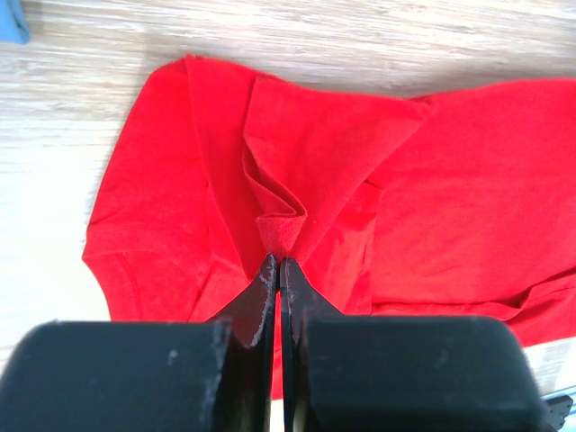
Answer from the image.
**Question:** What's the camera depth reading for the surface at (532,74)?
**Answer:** About 347 mm.

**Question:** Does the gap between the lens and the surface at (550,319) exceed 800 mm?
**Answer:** no

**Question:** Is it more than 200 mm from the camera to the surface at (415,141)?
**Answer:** yes

